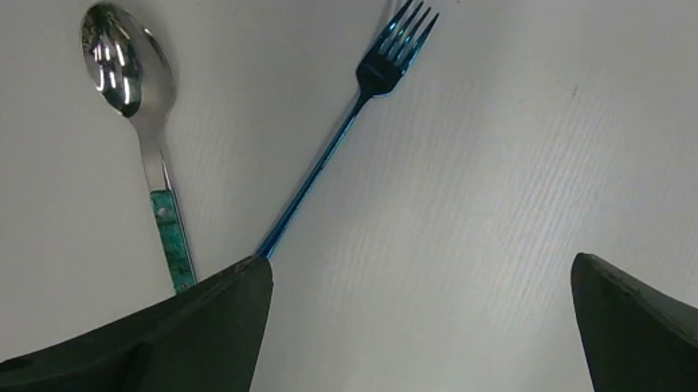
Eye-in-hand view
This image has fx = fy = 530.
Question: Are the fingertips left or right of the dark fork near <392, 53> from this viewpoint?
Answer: right

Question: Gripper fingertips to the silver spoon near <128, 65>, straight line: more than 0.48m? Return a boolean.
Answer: false

